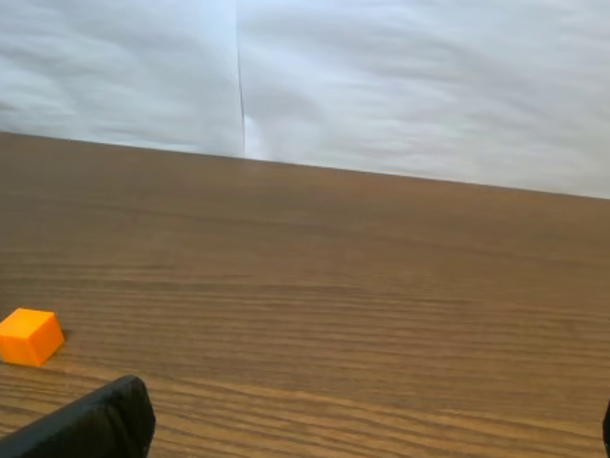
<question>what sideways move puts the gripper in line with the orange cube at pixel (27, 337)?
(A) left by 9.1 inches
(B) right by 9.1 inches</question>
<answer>A</answer>
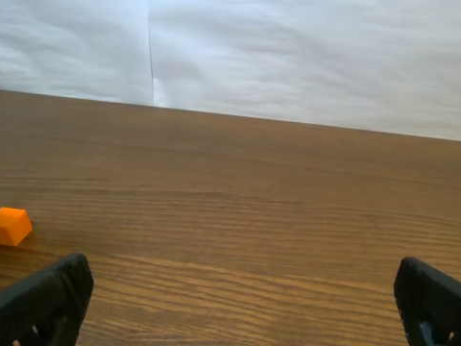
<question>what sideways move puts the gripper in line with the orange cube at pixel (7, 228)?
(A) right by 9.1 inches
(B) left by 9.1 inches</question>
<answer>B</answer>
